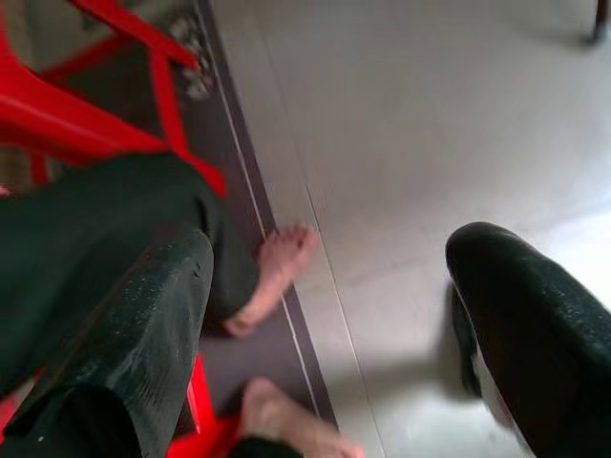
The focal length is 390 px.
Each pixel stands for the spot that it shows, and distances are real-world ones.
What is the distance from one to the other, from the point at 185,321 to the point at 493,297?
0.064 metres

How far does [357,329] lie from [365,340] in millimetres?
22

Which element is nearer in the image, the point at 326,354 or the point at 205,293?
the point at 205,293

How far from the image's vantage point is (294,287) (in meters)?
0.701

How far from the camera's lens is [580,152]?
611mm

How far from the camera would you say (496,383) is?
81 mm

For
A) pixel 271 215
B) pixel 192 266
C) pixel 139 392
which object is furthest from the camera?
pixel 271 215

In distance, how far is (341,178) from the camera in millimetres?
707

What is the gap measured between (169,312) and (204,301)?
0.027m

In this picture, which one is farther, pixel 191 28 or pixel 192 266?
pixel 191 28

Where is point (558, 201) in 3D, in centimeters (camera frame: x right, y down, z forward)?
(39.5, -4.2, 61.4)

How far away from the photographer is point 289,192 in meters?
0.733

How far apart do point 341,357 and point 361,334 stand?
5.4 cm

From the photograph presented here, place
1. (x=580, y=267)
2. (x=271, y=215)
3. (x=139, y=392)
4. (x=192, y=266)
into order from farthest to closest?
1. (x=271, y=215)
2. (x=580, y=267)
3. (x=192, y=266)
4. (x=139, y=392)

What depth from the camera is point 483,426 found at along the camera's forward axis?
607 mm

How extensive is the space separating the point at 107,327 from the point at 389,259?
63.6 centimetres

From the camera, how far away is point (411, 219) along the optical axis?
0.667m

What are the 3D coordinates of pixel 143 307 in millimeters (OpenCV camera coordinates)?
(-28, 13, 64)

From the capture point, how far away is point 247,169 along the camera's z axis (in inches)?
29.97

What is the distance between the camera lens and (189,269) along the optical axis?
8.1 centimetres

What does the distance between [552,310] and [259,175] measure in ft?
2.342

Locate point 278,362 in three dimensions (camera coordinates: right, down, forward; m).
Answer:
(-0.056, 0.240, 0.695)

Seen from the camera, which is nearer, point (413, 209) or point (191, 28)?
point (413, 209)
